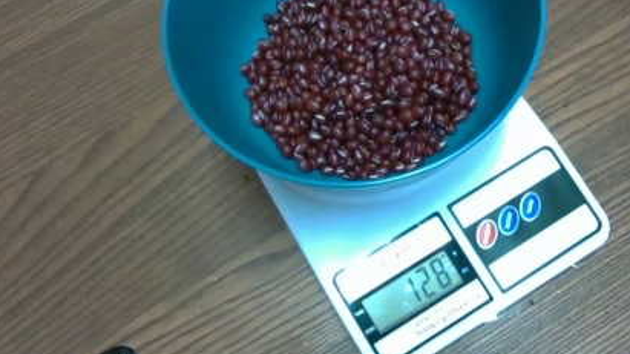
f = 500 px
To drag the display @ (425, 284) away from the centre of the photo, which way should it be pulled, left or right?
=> right
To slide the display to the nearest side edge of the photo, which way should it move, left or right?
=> right
